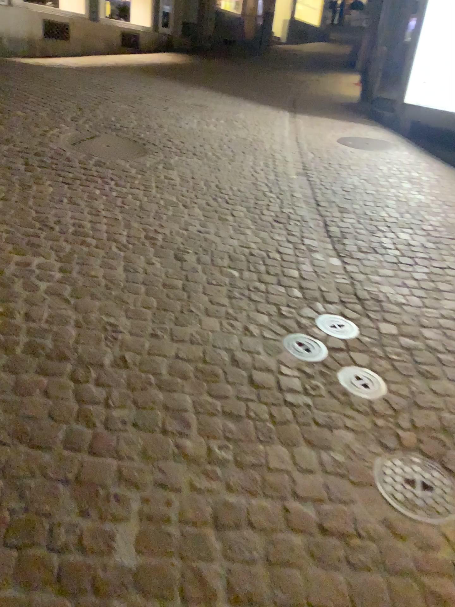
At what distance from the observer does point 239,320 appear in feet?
7.66

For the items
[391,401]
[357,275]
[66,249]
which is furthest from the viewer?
[357,275]

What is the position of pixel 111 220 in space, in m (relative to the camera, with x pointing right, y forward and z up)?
(-0.69, 2.99, 0.45)

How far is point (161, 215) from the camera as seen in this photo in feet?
10.5

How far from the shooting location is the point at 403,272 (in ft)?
10.1

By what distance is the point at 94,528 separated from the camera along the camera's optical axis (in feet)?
4.39

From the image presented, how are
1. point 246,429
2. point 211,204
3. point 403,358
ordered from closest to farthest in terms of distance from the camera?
point 246,429, point 403,358, point 211,204

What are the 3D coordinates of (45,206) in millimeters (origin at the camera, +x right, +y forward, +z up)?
(-1077, 2986, 537)

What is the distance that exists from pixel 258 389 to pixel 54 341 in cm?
81

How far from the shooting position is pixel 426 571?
140cm

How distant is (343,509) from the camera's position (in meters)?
1.53

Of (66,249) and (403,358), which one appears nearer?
(403,358)

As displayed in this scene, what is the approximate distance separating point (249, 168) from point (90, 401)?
10.5 feet

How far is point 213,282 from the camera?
8.50 feet

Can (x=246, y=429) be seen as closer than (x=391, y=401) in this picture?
Yes

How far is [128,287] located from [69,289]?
0.27 metres

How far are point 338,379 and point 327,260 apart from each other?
1.15 metres

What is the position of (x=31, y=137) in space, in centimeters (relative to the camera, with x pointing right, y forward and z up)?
(-159, 409, 129)

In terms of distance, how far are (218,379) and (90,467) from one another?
2.02 feet

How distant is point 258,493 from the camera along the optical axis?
1.53 meters

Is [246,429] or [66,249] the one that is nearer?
[246,429]

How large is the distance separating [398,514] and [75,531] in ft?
3.14

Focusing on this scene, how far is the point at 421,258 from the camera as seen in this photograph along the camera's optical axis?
10.8 feet
